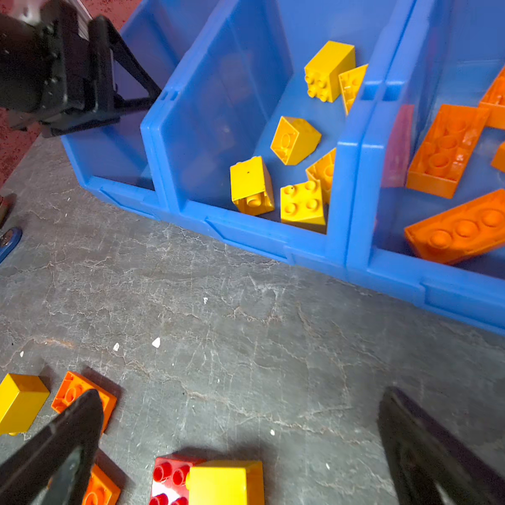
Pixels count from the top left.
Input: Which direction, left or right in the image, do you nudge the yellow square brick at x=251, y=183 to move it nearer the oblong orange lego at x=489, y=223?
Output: right
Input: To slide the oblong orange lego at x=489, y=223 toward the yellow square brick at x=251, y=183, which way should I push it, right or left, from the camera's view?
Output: left
